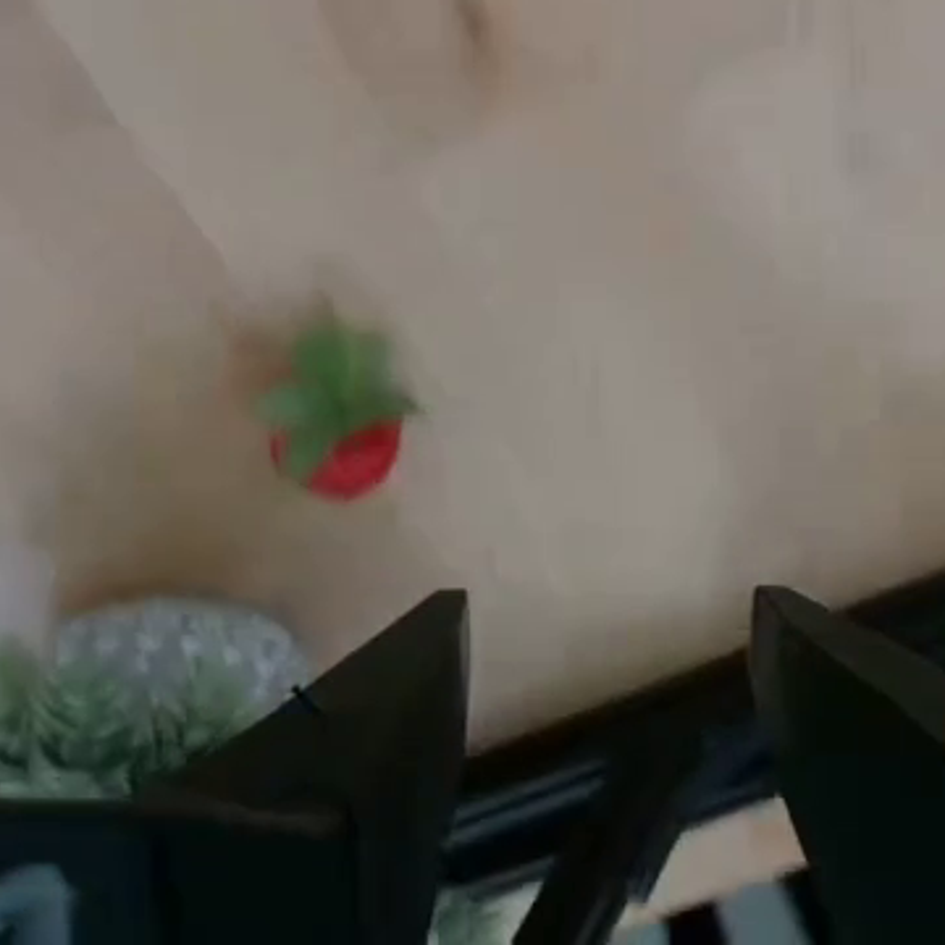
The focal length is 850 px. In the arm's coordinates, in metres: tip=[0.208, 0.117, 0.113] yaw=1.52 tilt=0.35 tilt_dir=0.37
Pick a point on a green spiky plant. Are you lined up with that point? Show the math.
Green spiky plant: pixel (106, 686)
Where the gripper would land: (496, 239)
Gap right in the picture ≈ -0.098 m
Gap up in the picture ≈ -0.075 m
Picture right, in the arm's axes = (cos(yaw), sin(yaw)) = (cos(1.52), sin(1.52)) = (0.051, 0.999)
Picture up, in the arm's axes = (-sin(yaw), cos(yaw)) = (-0.999, 0.051)
Move = gap right × picture right + gap up × picture up = -0.098 × (0.051, 0.999) + (-0.075) × (-0.999, 0.051) = (0.070, -0.102) m
New position = tip + move = (0.208, 0.117) + (0.070, -0.102) = (0.278, 0.015) m
Length of the move = √(0.070² + (-0.102)²) = 0.124 m
Lined up (within 0.02 m)? 0.124 ≥ 0.02, so no
